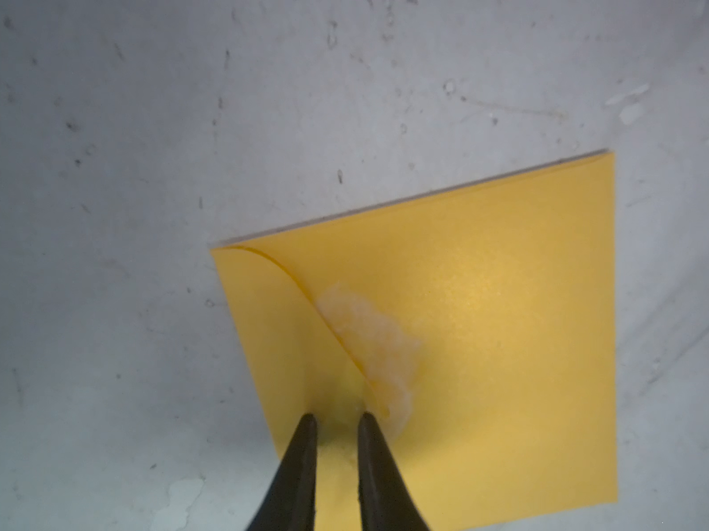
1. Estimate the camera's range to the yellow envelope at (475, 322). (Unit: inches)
4 in
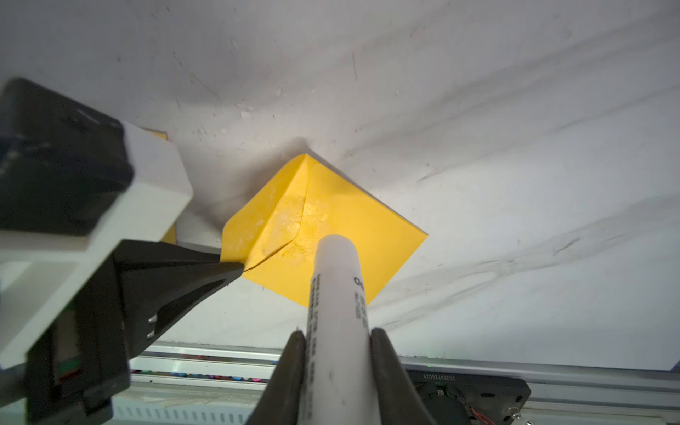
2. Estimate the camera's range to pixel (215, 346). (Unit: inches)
10 in
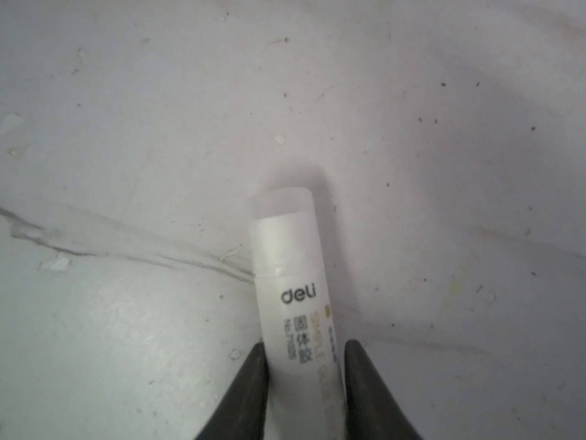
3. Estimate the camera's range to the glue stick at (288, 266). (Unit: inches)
3 in
